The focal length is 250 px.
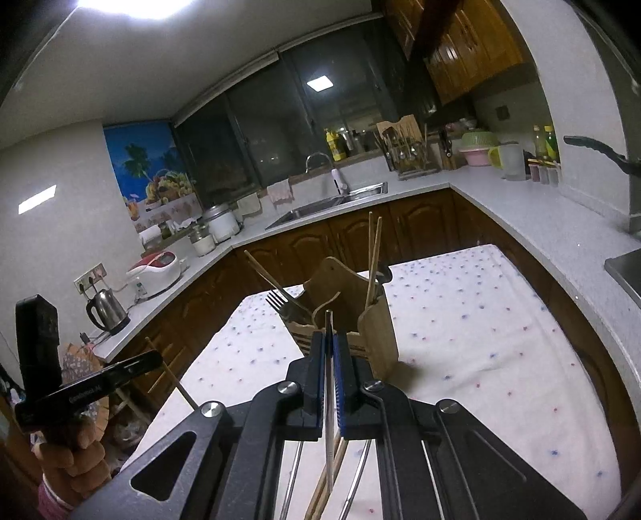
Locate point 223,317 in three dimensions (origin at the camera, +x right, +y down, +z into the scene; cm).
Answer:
(-63.9, 26.6, 143.8)

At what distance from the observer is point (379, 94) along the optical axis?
4.966 ft

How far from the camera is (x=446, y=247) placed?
1.279 meters

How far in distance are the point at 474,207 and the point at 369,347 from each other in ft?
2.675

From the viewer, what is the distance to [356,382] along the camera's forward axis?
0.264 feet

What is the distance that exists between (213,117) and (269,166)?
83.0 centimetres

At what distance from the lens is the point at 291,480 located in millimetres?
229

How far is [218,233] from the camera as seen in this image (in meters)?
1.814

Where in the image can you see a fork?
(280,303)

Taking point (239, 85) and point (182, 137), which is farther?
point (182, 137)

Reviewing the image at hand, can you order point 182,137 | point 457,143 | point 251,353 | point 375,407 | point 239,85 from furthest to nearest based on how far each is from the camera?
point 182,137 > point 239,85 > point 457,143 > point 251,353 > point 375,407

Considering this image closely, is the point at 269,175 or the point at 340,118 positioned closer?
the point at 340,118

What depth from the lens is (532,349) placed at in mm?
253

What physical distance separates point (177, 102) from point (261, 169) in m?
1.186

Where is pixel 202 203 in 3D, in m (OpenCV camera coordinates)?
(-1.286, -0.738, 2.271)

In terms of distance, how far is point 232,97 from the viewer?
5.760 feet

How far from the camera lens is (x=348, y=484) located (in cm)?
21.1

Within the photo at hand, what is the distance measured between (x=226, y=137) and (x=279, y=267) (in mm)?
1473
